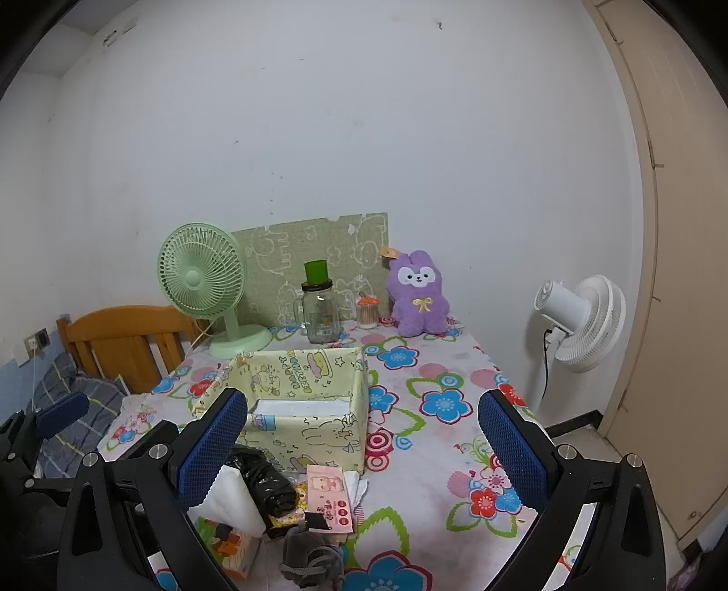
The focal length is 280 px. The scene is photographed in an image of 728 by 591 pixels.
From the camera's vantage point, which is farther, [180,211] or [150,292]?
[150,292]

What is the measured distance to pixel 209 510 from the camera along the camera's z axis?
0.603 ft

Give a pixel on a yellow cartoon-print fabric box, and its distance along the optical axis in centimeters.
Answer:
(314, 428), 26.4 centimeters

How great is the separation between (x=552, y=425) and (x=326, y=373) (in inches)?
46.60

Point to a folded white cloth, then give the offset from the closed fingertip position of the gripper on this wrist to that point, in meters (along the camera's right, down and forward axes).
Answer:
(237,496), offset (-0.108, 0.123, 0.056)

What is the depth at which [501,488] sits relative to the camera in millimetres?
237

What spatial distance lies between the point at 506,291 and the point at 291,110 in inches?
31.65

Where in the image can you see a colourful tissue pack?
(228, 546)

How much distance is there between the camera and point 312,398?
1.382 ft

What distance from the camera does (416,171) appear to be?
658mm

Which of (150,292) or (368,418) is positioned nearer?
(368,418)

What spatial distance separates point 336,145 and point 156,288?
707 mm

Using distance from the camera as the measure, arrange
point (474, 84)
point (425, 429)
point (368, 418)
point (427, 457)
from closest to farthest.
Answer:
point (427, 457)
point (425, 429)
point (368, 418)
point (474, 84)

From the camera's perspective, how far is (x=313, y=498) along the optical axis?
225 mm

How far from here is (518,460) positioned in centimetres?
7.2

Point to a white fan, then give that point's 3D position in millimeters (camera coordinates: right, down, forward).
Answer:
(583, 323), at (597, 32, 584)

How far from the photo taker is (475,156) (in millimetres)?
640

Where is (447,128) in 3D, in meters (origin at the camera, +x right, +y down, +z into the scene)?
(0.231, -0.494, 0.615)

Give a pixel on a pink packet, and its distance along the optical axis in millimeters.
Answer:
[330,500], 226 millimeters

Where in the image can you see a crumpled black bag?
(264,478)

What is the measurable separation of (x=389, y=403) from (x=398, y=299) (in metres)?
0.29

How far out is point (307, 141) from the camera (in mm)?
624

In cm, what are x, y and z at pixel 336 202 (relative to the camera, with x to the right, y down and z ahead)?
(-6.7, -28.1, 68.4)
